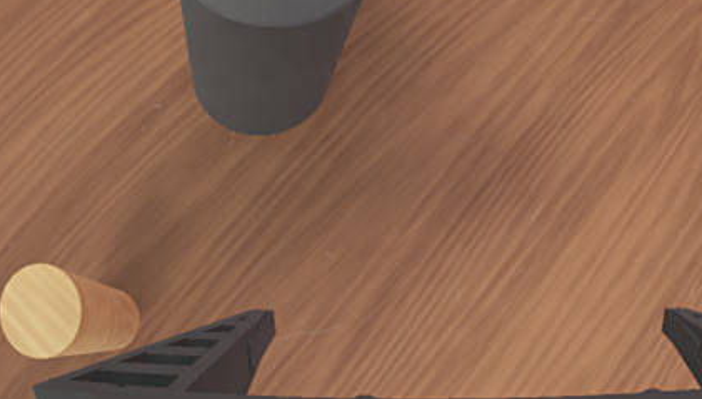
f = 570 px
[INFO] distance from the spot at pixel 274,204 to the spot at pixel 202,32 (meters): 0.081
[INFO] depth reading for the spot at pixel 302,25 (meters): 0.146
[INFO] the spot at pixel 120,251 distance from viewpoint (meters): 0.205
[INFO] sensor-to-spot at pixel 589,232 distance (meters): 0.243
[INFO] more remote of the spot at pixel 80,106 and the spot at pixel 202,32: spot at pixel 80,106
[INFO] the spot at pixel 80,106 to the spot at pixel 589,232 straight line (meters): 0.228
[INFO] the spot at pixel 274,204 observed depth (meters): 0.220
